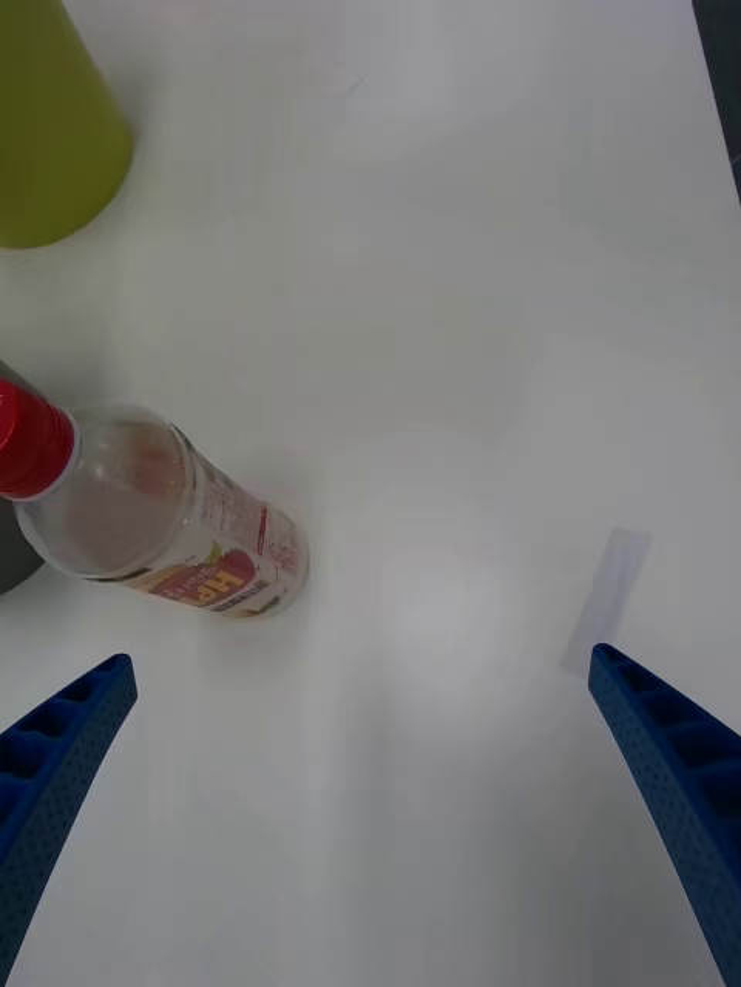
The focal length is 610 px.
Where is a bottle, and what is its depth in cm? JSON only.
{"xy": [135, 498], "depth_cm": 20.7}
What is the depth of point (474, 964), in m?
0.29
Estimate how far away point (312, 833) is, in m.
0.32
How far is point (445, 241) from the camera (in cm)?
39.9
